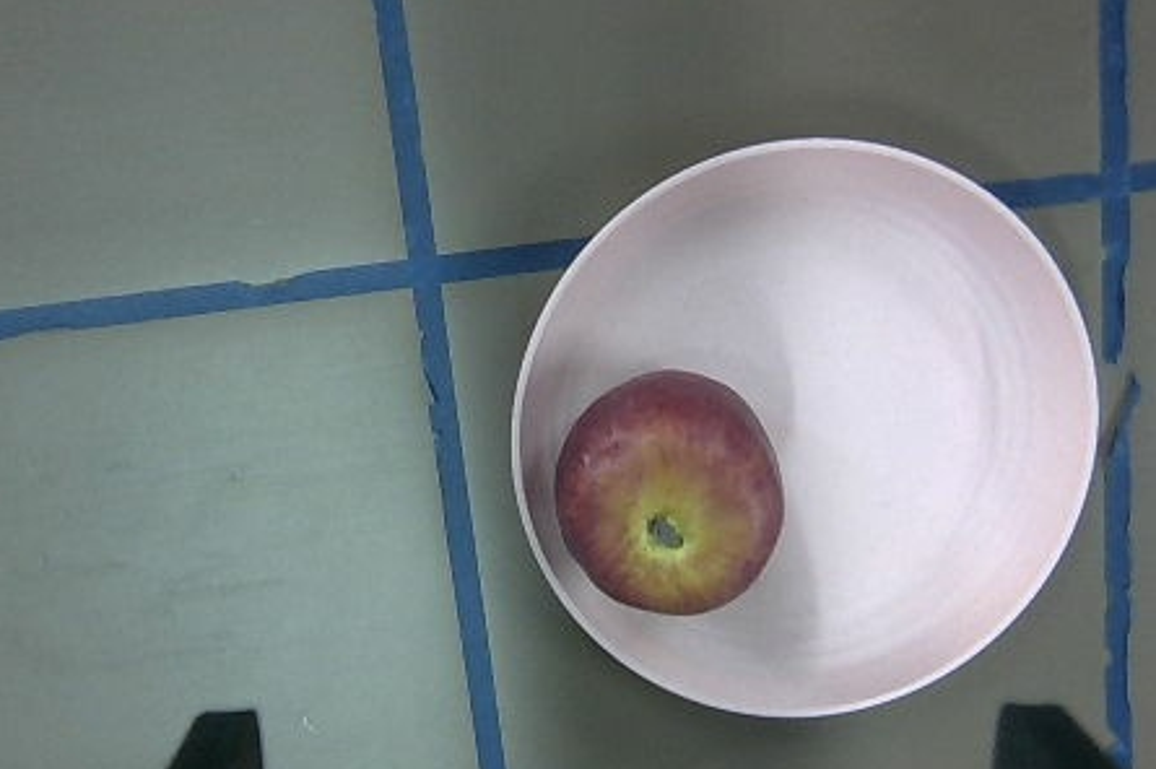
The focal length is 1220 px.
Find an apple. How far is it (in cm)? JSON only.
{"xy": [668, 479], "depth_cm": 36.0}
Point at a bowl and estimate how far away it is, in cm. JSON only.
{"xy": [894, 323], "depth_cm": 42.2}
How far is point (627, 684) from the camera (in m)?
0.46
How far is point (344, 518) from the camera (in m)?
0.44
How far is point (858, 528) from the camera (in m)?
0.44
